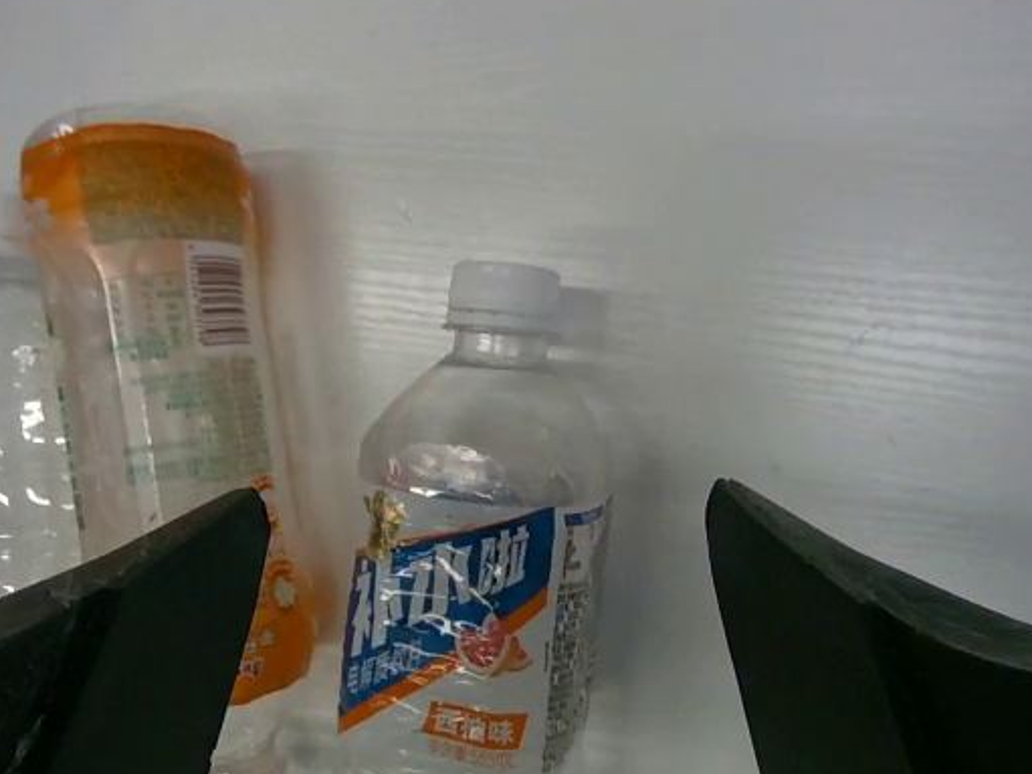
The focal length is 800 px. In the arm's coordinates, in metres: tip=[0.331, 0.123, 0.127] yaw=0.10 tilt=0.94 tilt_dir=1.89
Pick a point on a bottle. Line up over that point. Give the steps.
Bottle: pixel (483, 463)
Spot straight below the gripper: (542, 486)
Error right in the picture ≈ -0.013 m
Error up in the picture ≈ 0.006 m
Picture right, in the arm's axes = (cos(yaw), sin(yaw)) = (cos(0.10), sin(0.10)) = (0.995, 0.100)
Picture up, in the arm's axes = (-sin(yaw), cos(yaw)) = (-0.100, 0.995)
Move = error right × picture right + error up × picture up = -0.013 × (0.995, 0.100) + 0.006 × (-0.100, 0.995) = (-0.014, 0.005) m
New position = tip + move = (0.331, 0.123) + (-0.014, 0.005) = (0.317, 0.128) m
Distance to move = √((-0.014)² + 0.005²) = 0.015 m
Lined up already (within 0.02 m)? 0.015 < 0.02, so yes
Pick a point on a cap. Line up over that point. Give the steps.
Cap: pixel (511, 298)
Spot straight below the gripper: (542, 486)
Error right in the picture ≈ -0.009 m
Error up in the picture ≈ 0.047 m
Picture right, in the arm's axes = (cos(yaw), sin(yaw)) = (cos(0.10), sin(0.10)) = (0.995, 0.100)
Picture up, in the arm's axes = (-sin(yaw), cos(yaw)) = (-0.100, 0.995)
Move = error right × picture right + error up × picture up = -0.009 × (0.995, 0.100) + 0.047 × (-0.100, 0.995) = (-0.014, 0.046) m
New position = tip + move = (0.331, 0.123) + (-0.014, 0.046) = (0.317, 0.169) m
Distance to move = √((-0.014)² + 0.046²) = 0.048 m
Lined up already (within 0.02 m)? 0.048 ≥ 0.02, so no
